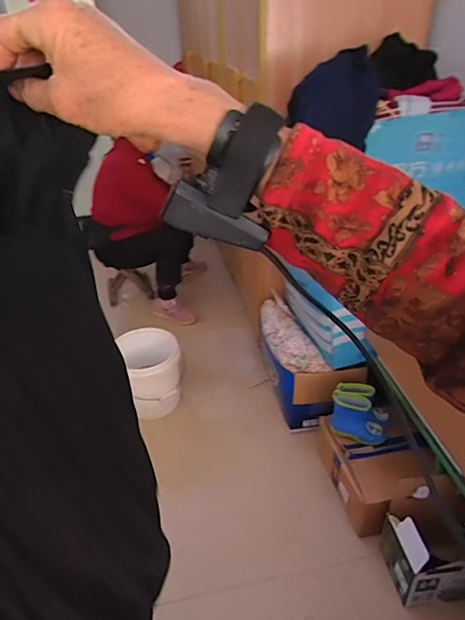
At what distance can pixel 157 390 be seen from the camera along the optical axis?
1520mm

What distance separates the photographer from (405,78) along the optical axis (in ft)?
3.798

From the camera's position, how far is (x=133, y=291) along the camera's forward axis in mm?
2250

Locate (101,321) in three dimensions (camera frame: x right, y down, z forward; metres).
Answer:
(-0.101, 0.009, 0.350)

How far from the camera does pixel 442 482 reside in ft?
3.627

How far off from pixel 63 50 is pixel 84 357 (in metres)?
0.196

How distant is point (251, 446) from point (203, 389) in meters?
0.268

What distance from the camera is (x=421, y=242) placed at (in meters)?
0.249

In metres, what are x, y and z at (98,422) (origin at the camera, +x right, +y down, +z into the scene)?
(-0.101, 0.085, 0.342)

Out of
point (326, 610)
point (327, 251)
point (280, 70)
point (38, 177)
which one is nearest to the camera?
point (327, 251)

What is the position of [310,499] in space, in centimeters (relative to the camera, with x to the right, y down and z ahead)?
(24.2, 59.1, 141.6)

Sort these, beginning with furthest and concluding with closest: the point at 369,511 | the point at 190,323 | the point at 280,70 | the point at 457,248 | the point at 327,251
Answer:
1. the point at 190,323
2. the point at 280,70
3. the point at 369,511
4. the point at 327,251
5. the point at 457,248

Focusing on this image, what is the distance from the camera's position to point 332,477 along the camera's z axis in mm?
1402

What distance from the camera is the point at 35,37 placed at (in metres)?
0.261

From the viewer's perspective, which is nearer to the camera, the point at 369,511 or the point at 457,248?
the point at 457,248

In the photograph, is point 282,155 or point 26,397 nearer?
point 282,155

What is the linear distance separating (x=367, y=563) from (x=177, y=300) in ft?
4.170

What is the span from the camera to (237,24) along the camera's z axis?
160.1 centimetres

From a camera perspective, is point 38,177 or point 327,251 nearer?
point 327,251

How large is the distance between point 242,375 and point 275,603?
45.02 inches

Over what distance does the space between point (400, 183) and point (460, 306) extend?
7.6cm

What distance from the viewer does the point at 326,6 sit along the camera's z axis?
1262 mm

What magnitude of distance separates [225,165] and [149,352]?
1.297m
